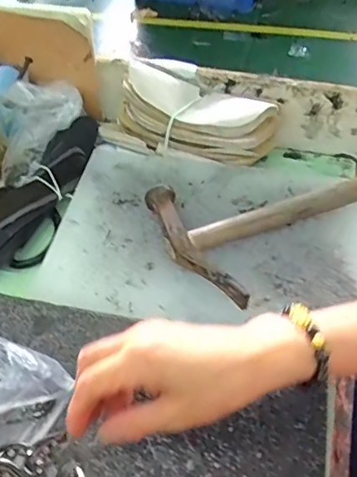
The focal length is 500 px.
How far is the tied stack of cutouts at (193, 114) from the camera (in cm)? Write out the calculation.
Edges: (122, 94), (278, 127)
Real size: about 17.1 cm
Apparent size = sqrt((278 - 122)^2 + (127 - 94)^2) = 159 px
Distance from the camera = focal length * real size / apparent size = 500 * 17.1 / 159 = 53.8 cm
